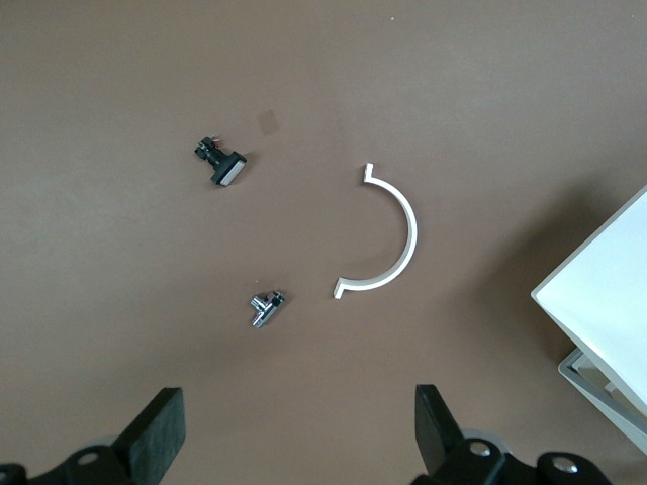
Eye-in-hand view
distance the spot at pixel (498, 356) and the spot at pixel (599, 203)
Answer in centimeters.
approx 26.6 centimeters
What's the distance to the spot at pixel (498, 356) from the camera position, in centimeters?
It's 59.4 centimeters away.
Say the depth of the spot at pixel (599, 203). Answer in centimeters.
It's about 56.0 centimeters away.
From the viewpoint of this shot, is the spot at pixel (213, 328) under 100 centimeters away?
yes
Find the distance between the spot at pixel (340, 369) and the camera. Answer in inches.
23.4 inches.
